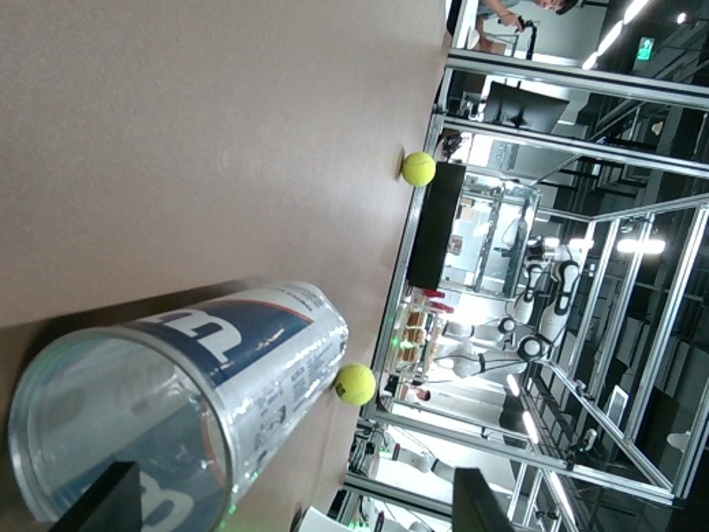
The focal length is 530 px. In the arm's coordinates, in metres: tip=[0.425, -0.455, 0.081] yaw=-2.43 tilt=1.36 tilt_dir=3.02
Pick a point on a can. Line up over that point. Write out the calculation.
Can: at (152, 384)
Where the gripper would land: (230, 475)
Offset right in the picture ≈ 0.028 m (measured in the arm's xy plane; from this camera angle, the point appears left of the landing spot)
Offset up in the picture ≈ -0.014 m (measured in the arm's xy plane; from this camera angle, the point appears above the landing spot)
Picture right, in the arm's axes = (cos(yaw), sin(yaw)) = (cos(-2.43), sin(-2.43)) = (-0.757, -0.653)
Picture up, in the arm's axes = (-sin(yaw), cos(yaw)) = (0.653, -0.757)
Move = offset right * picture right + offset up * picture up = 0.028 * (-0.757, -0.653) + (-0.014) * (0.653, -0.757) = (-0.030, -0.008) m
New position = tip + move = (0.425, -0.455) + (-0.030, -0.008) = (0.395, -0.463) m
Length of the move = sqrt((-0.030)^2 + (-0.008)^2) = 0.031 m
Lined up before moving (within 0.02 m)? 0.031 >= 0.02, so no
